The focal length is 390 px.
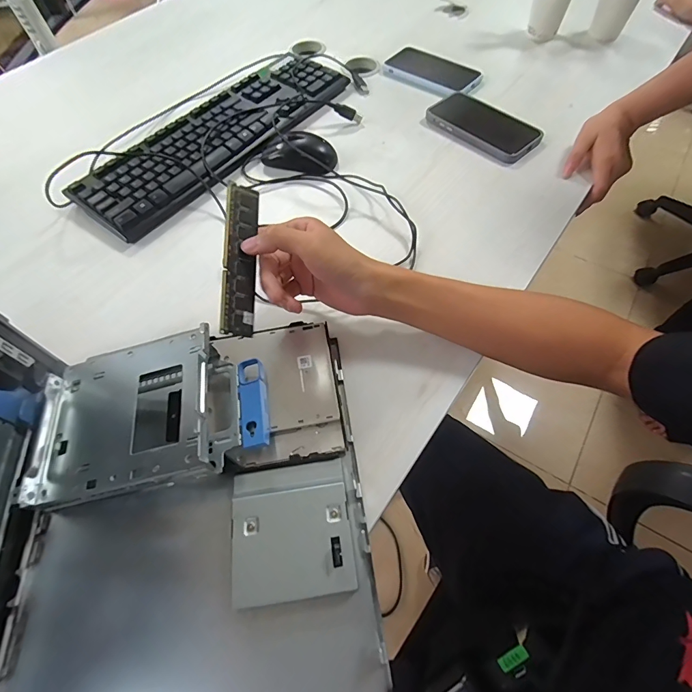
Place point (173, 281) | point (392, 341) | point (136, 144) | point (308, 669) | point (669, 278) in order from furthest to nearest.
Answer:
point (669, 278) > point (136, 144) > point (173, 281) > point (392, 341) > point (308, 669)

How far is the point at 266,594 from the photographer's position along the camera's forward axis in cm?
28.2

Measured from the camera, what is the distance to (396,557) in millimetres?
934

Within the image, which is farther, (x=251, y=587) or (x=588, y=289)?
(x=588, y=289)

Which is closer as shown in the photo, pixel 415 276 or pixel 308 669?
pixel 308 669

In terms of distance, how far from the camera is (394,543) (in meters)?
0.95

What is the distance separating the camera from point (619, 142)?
0.49 metres

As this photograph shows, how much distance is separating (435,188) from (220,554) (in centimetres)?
48.4

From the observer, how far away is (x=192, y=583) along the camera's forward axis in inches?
11.89

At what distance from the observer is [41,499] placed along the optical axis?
0.30m

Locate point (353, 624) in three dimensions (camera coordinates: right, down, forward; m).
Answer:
(0.006, 0.202, 0.282)

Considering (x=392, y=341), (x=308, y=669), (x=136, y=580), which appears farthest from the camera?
(x=392, y=341)

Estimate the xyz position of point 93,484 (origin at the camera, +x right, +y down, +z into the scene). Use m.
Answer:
(-0.194, 0.106, 0.297)

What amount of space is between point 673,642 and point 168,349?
1.548 feet

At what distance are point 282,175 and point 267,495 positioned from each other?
425 millimetres

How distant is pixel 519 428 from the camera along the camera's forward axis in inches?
41.99

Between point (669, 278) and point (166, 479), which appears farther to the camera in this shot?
point (669, 278)

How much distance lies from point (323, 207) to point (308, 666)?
0.47m

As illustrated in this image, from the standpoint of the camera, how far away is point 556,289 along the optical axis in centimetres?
136.9

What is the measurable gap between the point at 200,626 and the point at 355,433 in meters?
0.18

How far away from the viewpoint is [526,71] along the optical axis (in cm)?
64.8

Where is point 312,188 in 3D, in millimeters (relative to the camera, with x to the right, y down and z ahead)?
(-46, -213, 522)

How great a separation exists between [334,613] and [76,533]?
0.729 feet
